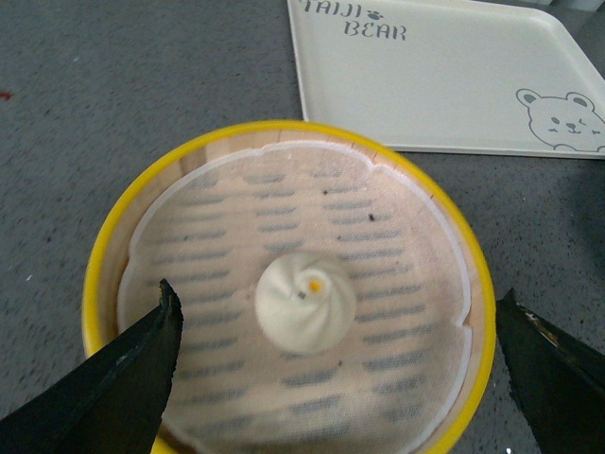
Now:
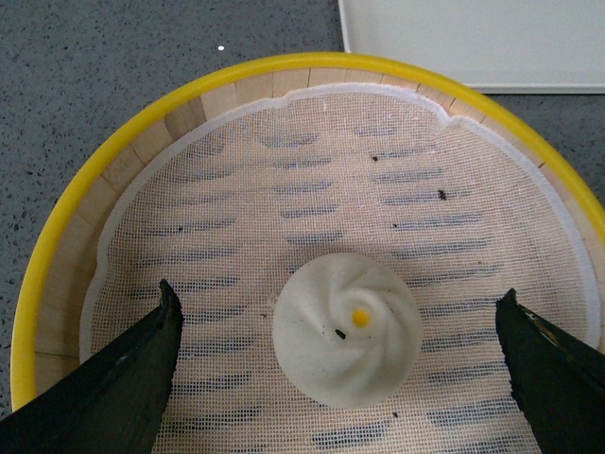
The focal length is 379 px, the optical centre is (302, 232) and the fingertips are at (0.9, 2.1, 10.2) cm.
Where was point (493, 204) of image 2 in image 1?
[406, 224]
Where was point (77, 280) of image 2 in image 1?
[116, 268]
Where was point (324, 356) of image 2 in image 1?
[291, 311]
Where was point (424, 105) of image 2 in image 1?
[357, 157]
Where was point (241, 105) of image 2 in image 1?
[231, 153]
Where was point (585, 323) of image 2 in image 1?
[463, 299]
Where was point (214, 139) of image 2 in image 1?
[210, 176]
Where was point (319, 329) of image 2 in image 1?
[288, 294]
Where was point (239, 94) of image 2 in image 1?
[231, 145]
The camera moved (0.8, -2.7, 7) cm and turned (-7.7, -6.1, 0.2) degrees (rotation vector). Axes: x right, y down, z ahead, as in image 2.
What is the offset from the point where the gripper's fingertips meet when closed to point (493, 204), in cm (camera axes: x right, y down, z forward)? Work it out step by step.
Same point in image 1: (406, 224)
Lens distortion: small
With the camera's turn undone = (406, 224) rotated by (7.7, 6.1, -0.2) degrees = (452, 171)
Shift in x = 452 - 493 = -41 px
Pixels from centre = 452 - 302 = 150 px
Depth = (focal length · move right - pixels from centre · move ahead) / shift = (379 · 0.8 - 150 · 7) / (-41) = (303.2 - 1050) / (-41) = -746.8 / (-41) = 18.2 cm
Right of the camera = (x - centre x) · depth / focal length = (493 - 302) · 18.2 / 379 = 9.2 cm
Down from the camera = (y - centre y) · depth / focal length = (204 - 232) · 18.2 / 379 = -1.3 cm
From the fingertips = (right, down, depth) - fingertips = (9.2, -1.3, 18.2) - (0.9, 2.1, 10.2) = (8.3, -3.4, 8.0) cm
Between the fingers? no
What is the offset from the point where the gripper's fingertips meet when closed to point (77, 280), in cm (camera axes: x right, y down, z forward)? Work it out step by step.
Same point in image 1: (116, 268)
Lens distortion: small
With the camera's turn undone = (116, 268) rotated by (7.7, 6.1, -0.2) degrees = (164, 217)
Shift in x = 164 - 77 = 87 px
Pixels from centre = 164 - 302 = -138 px
Depth = (focal length · move right - pixels from centre · move ahead) / shift = (379 · 0.8 - (-138) · 7) / 87 = (303.2 - (-966)) / 87 = 1269.2 / 87 = 14.6 cm
Right of the camera = (x - centre x) · depth / focal length = (77 - 302) · 14.6 / 379 = -8.7 cm
Down from the camera = (y - centre y) · depth / focal length = (280 - 232) · 14.6 / 379 = 1.8 cm
From the fingertips = (right, down, depth) - fingertips = (-8.7, 1.8, 14.6) - (0.9, 2.1, 10.2) = (-9.6, -0.3, 4.4) cm
Between the fingers? no
